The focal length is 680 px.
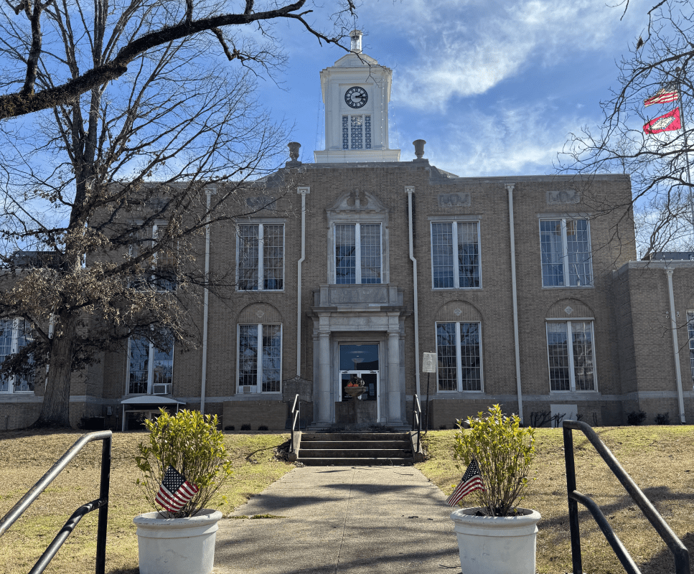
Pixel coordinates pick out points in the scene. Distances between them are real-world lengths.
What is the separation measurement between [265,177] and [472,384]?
11.4 metres

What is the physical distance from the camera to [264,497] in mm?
10602

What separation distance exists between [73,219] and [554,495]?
14367 mm

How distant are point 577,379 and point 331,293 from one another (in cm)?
966

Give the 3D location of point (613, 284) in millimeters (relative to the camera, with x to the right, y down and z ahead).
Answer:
(10058, -95, 25562)

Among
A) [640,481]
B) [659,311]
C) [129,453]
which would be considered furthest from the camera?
[659,311]

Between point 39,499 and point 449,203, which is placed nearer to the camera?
point 39,499

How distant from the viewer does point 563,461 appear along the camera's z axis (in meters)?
13.2

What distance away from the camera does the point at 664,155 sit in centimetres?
1031

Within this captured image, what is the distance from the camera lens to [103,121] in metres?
18.6

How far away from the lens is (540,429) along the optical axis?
17.8 m

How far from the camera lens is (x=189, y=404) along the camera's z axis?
25.2 meters

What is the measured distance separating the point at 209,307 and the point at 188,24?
1815 centimetres

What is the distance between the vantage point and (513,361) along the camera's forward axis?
2516 centimetres

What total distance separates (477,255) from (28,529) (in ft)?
67.0

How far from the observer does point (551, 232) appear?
26.3 meters

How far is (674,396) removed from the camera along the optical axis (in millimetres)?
23594

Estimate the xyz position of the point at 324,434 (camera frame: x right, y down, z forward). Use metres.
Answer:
(-0.61, 3.92, 18.05)

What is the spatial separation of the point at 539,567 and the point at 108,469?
3984mm

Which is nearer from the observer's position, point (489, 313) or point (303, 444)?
point (303, 444)

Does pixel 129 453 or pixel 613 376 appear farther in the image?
pixel 613 376

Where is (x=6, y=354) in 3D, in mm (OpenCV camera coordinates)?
(-12855, 2563, 25641)

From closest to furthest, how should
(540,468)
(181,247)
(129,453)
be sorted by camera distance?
(540,468)
(129,453)
(181,247)
